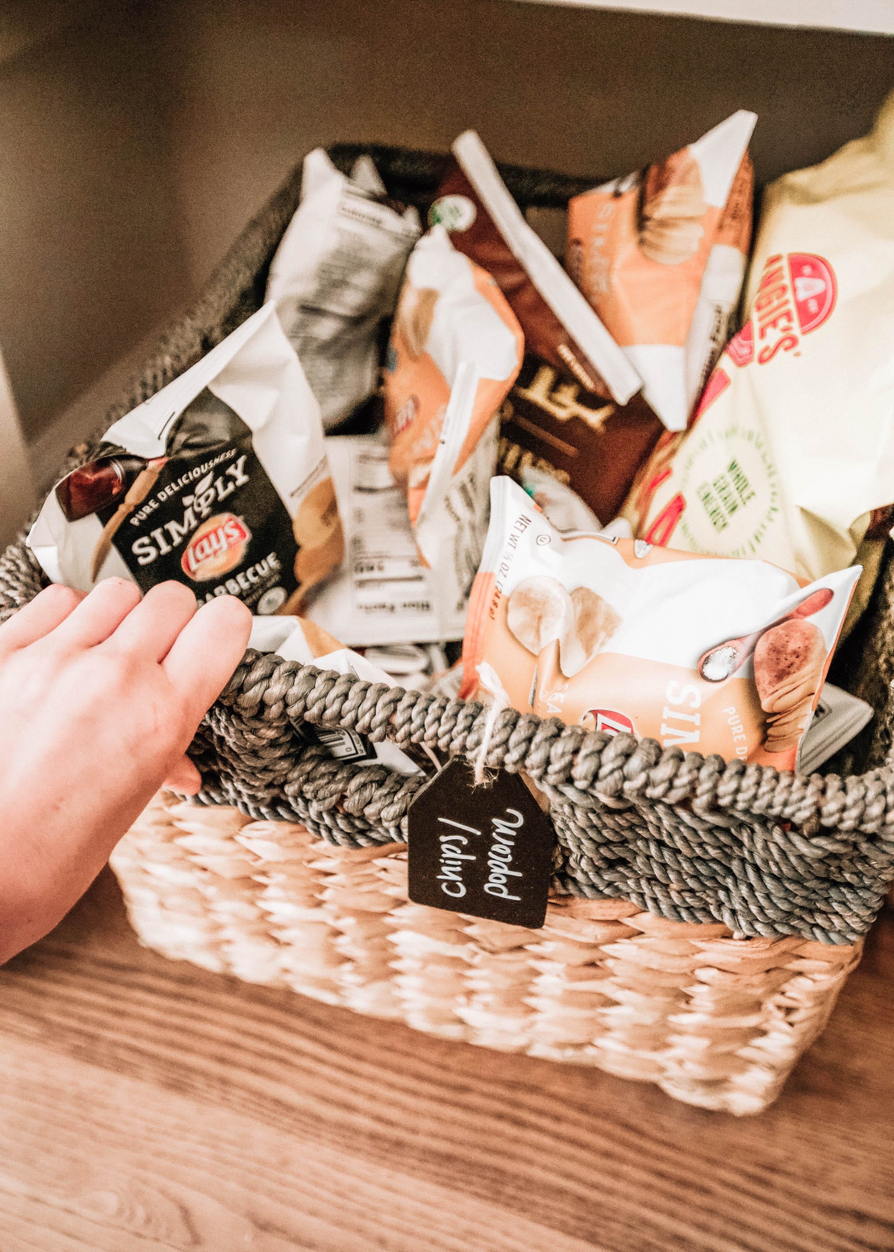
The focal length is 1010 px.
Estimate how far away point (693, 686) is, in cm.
28.0
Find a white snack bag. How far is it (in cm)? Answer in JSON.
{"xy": [449, 406], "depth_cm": 37.9}
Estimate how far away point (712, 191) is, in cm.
38.6
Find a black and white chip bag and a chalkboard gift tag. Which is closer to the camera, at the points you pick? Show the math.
Black and white chip bag: at (205, 484), depth ≈ 34.1 cm
Chalkboard gift tag: at (480, 848), depth ≈ 27.3 cm
Depths: 27.3 < 34.1
Closer: chalkboard gift tag
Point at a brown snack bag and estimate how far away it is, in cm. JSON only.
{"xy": [561, 342], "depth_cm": 40.8}
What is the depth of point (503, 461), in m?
0.422
